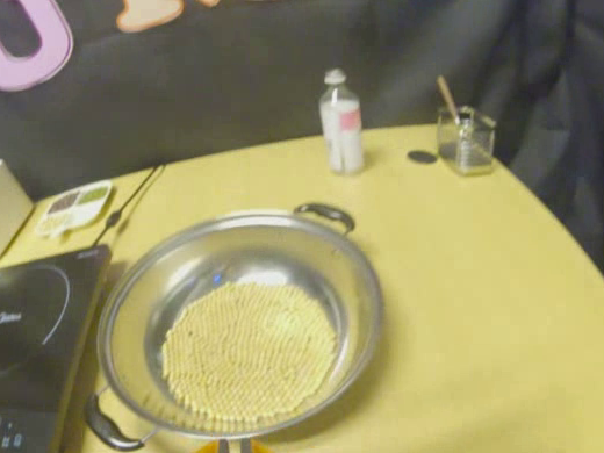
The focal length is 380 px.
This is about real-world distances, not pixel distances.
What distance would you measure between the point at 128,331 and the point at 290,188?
37.0cm

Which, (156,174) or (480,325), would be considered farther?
(156,174)

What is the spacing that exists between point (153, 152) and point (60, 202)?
23.8cm

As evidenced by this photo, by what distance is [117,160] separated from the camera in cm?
71.3

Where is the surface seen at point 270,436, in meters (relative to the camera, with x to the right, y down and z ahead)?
(-0.021, 0.208, 0.280)

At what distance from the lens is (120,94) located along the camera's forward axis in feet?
2.04

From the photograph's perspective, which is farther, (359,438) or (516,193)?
(516,193)

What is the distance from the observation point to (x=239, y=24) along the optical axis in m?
0.58

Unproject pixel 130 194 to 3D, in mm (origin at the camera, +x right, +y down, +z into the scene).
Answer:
(-334, -82, 683)

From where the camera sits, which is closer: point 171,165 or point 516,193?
point 516,193

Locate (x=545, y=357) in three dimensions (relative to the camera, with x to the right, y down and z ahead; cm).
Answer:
(26.6, 13.6, 31.0)

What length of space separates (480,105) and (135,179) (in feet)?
2.61

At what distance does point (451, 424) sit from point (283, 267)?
0.28m

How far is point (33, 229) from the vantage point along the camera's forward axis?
25.27 inches

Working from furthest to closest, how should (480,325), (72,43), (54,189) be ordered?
(54,189) → (72,43) → (480,325)

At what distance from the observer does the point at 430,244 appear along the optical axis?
0.47m

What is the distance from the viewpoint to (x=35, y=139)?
24.65 inches

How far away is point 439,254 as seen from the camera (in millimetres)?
450

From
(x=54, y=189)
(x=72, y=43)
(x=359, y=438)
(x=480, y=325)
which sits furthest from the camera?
(x=54, y=189)

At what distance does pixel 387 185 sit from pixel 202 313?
367 millimetres

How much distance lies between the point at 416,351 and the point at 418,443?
0.346ft

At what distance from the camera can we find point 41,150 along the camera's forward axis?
646 millimetres

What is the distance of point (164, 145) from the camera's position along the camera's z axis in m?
0.72
